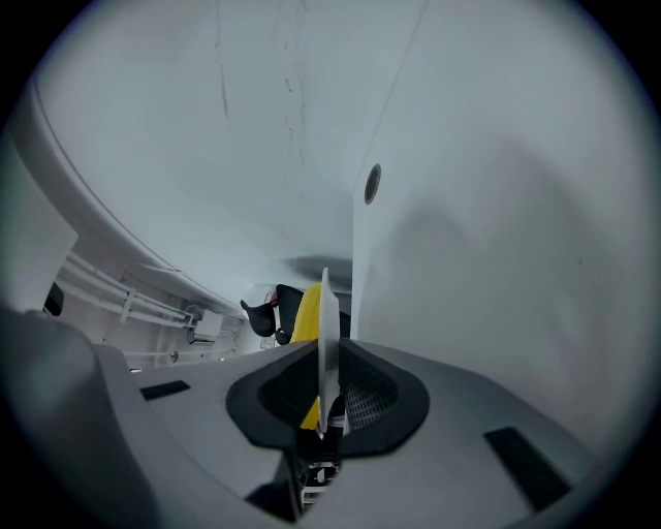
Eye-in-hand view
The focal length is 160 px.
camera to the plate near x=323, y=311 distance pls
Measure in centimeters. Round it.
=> About 11 cm.
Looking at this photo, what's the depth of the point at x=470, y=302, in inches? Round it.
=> Maybe 3 in.
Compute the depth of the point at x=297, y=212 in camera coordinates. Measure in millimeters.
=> 472 mm from the camera.
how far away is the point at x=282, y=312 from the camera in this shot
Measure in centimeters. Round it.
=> Estimated at 92 cm.
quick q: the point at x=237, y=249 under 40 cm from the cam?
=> No
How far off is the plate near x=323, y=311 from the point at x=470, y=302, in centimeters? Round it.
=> About 9 cm, straight-line.
